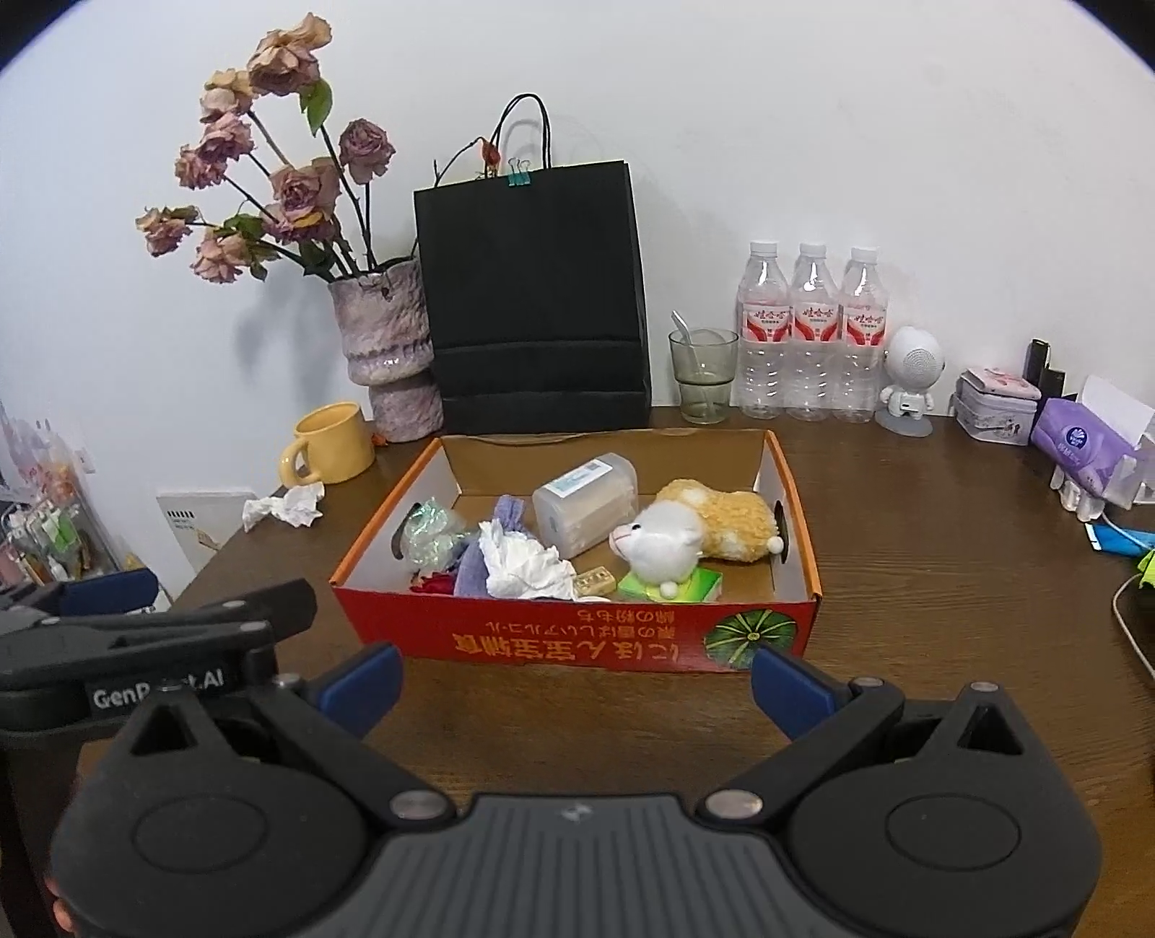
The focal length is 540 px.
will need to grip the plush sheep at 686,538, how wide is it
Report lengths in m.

approximately 0.064m

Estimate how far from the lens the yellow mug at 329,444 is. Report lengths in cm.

approximately 60.6cm

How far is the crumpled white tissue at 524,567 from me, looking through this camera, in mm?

approximately 385mm

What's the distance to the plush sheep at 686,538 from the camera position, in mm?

approximately 362mm

